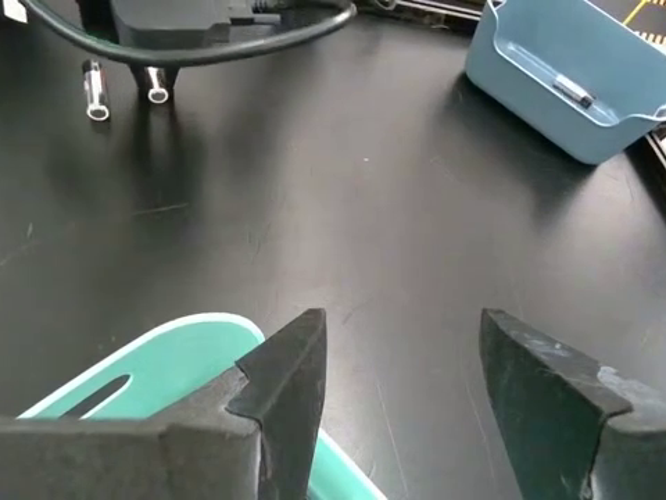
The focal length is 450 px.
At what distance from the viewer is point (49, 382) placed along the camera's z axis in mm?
249

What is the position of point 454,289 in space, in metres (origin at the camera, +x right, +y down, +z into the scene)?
(0.091, 0.030, 0.335)

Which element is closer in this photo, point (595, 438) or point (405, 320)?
point (595, 438)

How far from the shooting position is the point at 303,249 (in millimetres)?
322

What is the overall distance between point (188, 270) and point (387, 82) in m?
0.270

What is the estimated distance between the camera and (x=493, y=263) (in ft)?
1.165

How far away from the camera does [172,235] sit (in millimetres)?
303

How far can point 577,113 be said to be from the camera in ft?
1.346

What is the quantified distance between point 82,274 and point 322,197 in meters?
0.167

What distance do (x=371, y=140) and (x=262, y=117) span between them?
0.093 meters

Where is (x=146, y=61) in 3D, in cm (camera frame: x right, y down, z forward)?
(-9.7, -9.8, 24.1)

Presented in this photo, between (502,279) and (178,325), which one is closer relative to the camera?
(178,325)

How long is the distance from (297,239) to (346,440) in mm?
138

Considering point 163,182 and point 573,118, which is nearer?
point 163,182

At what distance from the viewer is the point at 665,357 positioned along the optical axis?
35.0cm

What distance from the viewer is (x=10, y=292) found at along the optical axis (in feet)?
0.861

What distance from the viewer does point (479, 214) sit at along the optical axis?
1.240 ft
